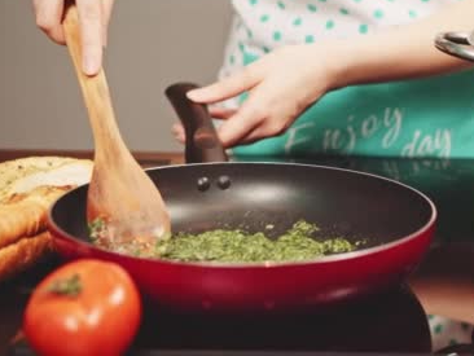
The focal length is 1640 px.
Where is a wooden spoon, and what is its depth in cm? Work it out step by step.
Position in the image: (113, 166)
Opposite edges: (66, 5), (136, 251)
Apparent size = sqrt((136 - 66)**2 + (251 - 5)**2) = 256 px
Real size ~ 17.8 cm
Distance from the camera = focal length * real size / apparent size = 1640 * 17.8 / 256 = 114.0 cm
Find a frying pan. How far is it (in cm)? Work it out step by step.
Position in the image: (258, 211)
Opposite edges: (48, 215), (429, 234)
Apparent size = sqrt((429 - 48)**2 + (234 - 215)**2) = 381 px
Real size ~ 27.9 cm
Distance from the camera = focal length * real size / apparent size = 1640 * 27.9 / 381 = 120.1 cm
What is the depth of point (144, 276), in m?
1.017
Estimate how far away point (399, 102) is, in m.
1.543
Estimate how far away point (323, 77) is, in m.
1.347
